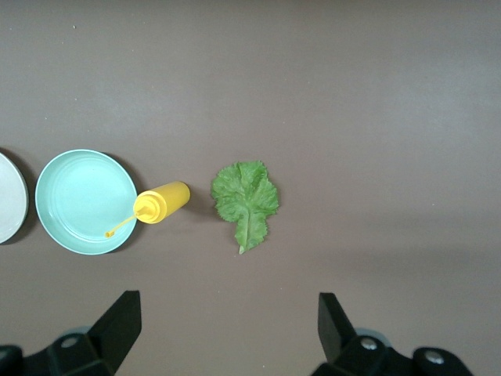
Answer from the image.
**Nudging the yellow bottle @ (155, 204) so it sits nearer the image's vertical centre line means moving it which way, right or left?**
right

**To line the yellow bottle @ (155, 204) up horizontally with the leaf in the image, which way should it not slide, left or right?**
left

